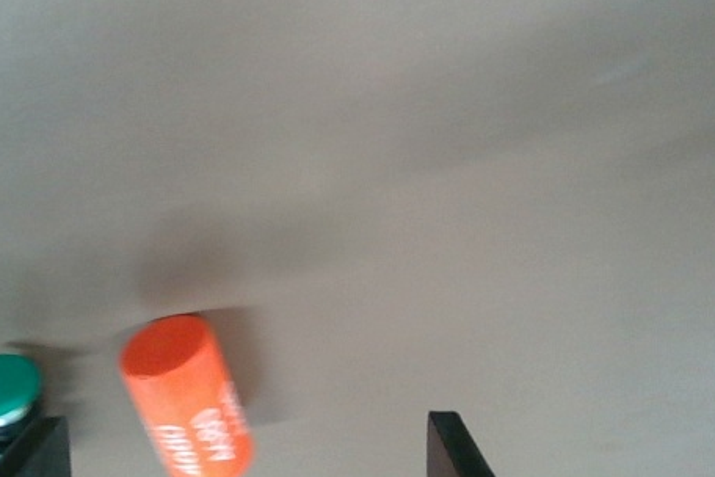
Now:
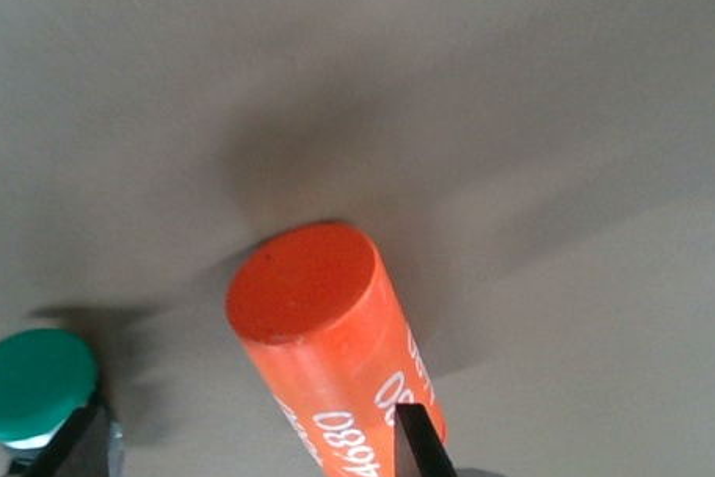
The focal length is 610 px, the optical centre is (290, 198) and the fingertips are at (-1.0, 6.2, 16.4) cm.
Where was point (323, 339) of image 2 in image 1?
[169, 379]
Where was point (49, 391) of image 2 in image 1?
[8, 392]
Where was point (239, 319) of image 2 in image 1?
[124, 362]
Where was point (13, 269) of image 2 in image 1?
[2, 315]
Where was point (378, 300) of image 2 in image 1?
[207, 362]
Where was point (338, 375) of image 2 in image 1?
[175, 403]
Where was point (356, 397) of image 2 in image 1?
[186, 418]
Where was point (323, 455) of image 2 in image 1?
[162, 455]
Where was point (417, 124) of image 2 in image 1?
[244, 267]
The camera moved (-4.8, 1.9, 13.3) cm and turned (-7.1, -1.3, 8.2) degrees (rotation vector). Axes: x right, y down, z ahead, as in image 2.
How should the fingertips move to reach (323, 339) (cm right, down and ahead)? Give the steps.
Same point in image 1: (169, 379)
Lens distortion: small
With the camera's turn undone = (169, 379) rotated by (7.1, 1.3, -8.2) degrees = (207, 313)
Shift in x = 207 − 323 = -116 px
Pixels from centre = 207 − 290 = -83 px
Depth = (focal length × move right − pixels from centre × move ahead) / shift = (610 × (-4.8) − (-83) × 13.3) / (-116) = (-2928 − (-1103.9)) / (-116) = -1824.1 / (-116) = 15.7 cm
Right of the camera = (x − centre x) × depth / focal length = (323 − 290) × 15.7 / 610 = 0.8 cm
Down from the camera = (y − centre y) × depth / focal length = (339 − 198) × 15.7 / 610 = 3.6 cm
From the fingertips = (right, down, depth) − fingertips = (0.8, 3.6, 15.7) − (-1.0, 6.2, 16.4) = (1.8, -2.6, -0.7) cm
Between the fingers? no
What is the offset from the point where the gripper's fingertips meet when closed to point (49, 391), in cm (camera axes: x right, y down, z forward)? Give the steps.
Same point in image 1: (8, 392)
Lens distortion: small
With the camera's turn undone = (8, 392) rotated by (7.1, 1.3, -8.2) degrees = (58, 345)
Shift in y = 345 − 391 = -46 px
Pixels from centre = 345 − 198 = 147 px
Depth = (focal length × move down − pixels from centre × move ahead) / shift = (610 × 1.9 − 147 × 13.3) / (-46) = (1159 − 1955.1) / (-46) = -796.1 / (-46) = 17.3 cm
Right of the camera = (x − centre x) × depth / focal length = (49 − 290) × 17.3 / 610 = -6.8 cm
Down from the camera = (y − centre y) × depth / focal length = (391 − 198) × 17.3 / 610 = 5.5 cm
From the fingertips = (right, down, depth) − fingertips = (-6.8, 5.5, 17.3) − (-1.0, 6.2, 16.4) = (-5.8, -0.7, 0.9) cm
Between the fingers? no
